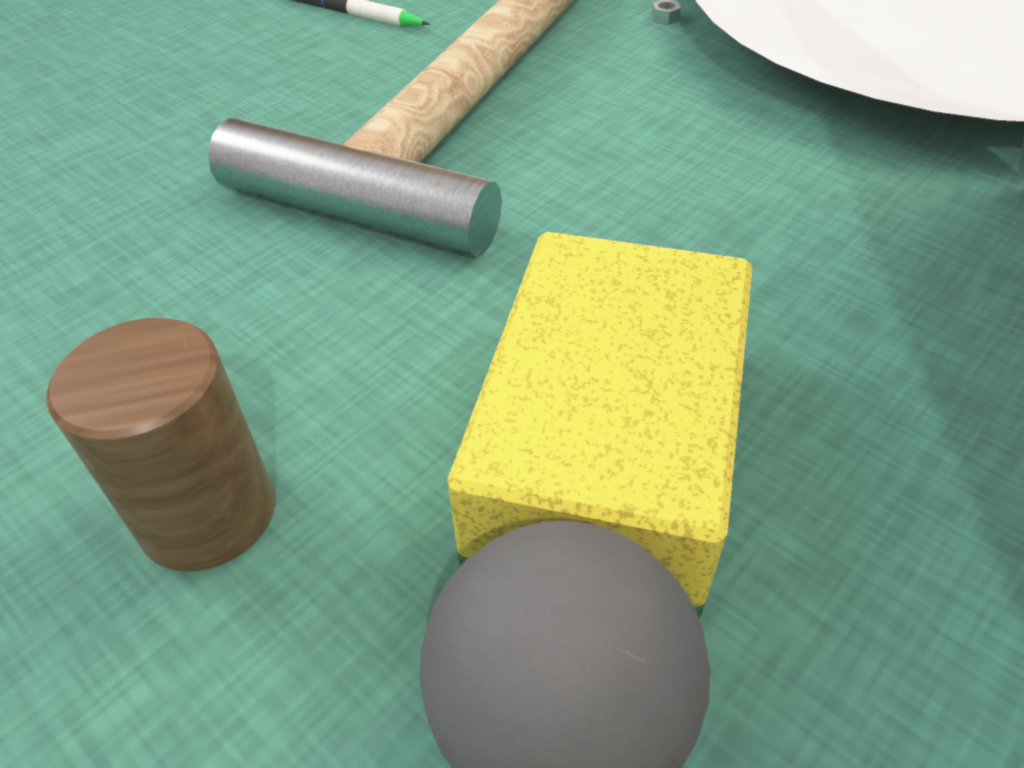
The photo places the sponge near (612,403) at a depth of 19.6cm.
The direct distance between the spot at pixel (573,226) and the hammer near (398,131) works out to 7.5cm.
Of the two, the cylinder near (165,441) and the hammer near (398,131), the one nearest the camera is the cylinder.
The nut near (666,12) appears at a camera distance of 41.1cm.
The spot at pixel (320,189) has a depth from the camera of 29.5cm.
